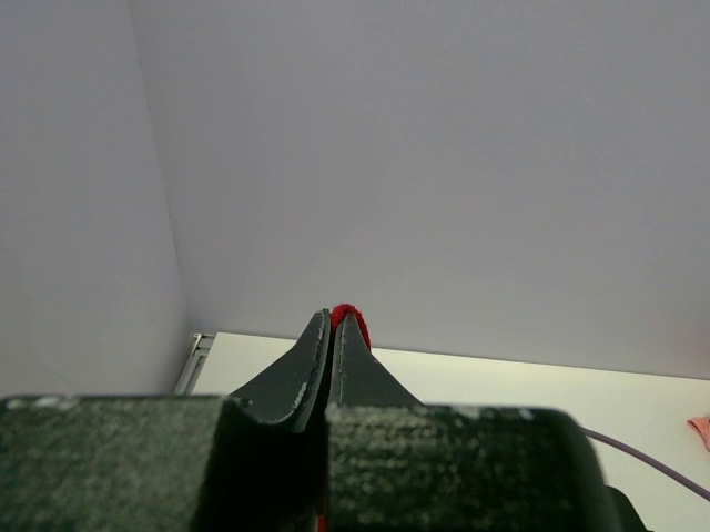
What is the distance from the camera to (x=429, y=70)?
0.517 metres

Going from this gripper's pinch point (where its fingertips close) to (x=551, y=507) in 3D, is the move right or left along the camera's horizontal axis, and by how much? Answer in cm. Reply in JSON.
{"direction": "right", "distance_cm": 1.9}

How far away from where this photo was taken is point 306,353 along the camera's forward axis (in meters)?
0.102

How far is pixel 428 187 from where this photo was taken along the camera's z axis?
61.1 cm

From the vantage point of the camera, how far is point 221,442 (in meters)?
0.035

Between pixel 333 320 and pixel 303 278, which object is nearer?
pixel 333 320

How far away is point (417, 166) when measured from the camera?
1.942ft

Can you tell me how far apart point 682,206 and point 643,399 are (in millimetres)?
363

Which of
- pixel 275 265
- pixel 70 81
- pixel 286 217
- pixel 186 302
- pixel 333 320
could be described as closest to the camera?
pixel 333 320

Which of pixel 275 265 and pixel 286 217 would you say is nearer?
pixel 286 217

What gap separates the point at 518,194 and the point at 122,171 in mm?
519

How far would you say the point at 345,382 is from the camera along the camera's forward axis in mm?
84

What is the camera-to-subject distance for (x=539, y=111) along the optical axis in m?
0.537

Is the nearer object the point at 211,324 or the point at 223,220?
the point at 223,220

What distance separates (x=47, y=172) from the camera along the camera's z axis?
0.396 m

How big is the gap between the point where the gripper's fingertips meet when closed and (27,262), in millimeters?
368

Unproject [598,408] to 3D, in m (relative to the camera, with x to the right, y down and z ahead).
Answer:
(0.421, 0.240, 0.739)

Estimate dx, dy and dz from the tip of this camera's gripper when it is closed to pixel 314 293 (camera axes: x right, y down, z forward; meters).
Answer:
(-0.060, 0.024, 0.590)

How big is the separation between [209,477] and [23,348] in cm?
45.9

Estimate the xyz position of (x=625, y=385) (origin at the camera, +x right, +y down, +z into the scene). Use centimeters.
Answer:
(49.7, 21.3, 78.6)

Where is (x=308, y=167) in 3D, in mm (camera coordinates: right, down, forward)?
(-62, -141, 604)

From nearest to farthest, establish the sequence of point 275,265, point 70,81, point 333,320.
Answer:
point 333,320 → point 70,81 → point 275,265

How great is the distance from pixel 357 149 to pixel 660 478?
26.01 inches

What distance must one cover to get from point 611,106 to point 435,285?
1.134ft

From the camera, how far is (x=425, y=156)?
1.911 feet

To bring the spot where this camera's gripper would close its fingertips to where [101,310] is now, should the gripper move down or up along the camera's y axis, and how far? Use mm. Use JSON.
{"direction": "down", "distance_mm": 32}

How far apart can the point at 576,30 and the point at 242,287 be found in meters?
0.593
